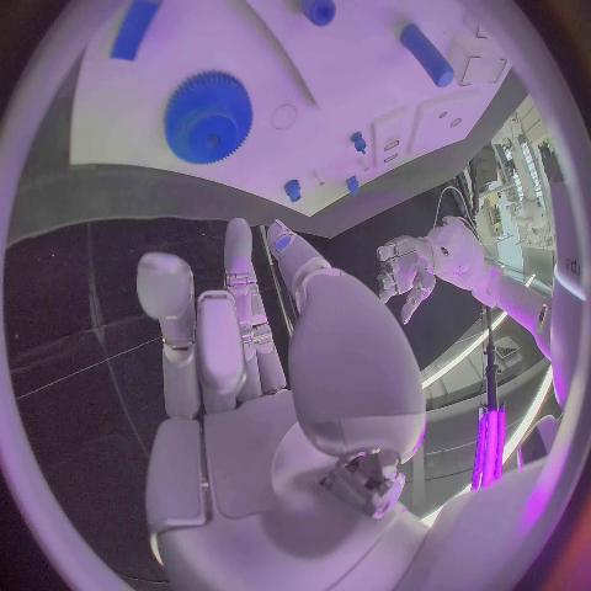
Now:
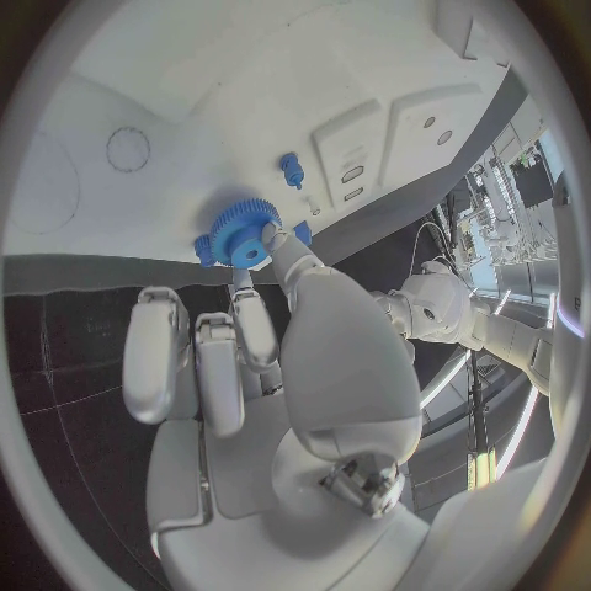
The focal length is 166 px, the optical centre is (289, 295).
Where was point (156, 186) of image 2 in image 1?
[286, 140]
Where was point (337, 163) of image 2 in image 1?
[384, 139]
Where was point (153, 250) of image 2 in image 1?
[258, 186]
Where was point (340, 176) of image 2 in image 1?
[383, 146]
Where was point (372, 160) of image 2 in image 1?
[404, 137]
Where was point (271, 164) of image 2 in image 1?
[347, 137]
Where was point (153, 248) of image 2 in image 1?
[259, 183]
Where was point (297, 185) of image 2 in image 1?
[362, 151]
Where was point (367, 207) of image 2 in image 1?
[399, 168]
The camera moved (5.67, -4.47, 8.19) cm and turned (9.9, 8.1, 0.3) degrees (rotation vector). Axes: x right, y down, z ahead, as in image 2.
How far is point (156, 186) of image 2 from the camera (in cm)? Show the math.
Same point in image 1: (286, 140)
Lens distortion: too large to triangulate
Depth by eye ≈ 7.4 cm
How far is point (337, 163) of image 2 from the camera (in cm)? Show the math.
Same point in image 1: (384, 139)
Lens distortion: too large to triangulate
Depth by eye ≈ 11.7 cm
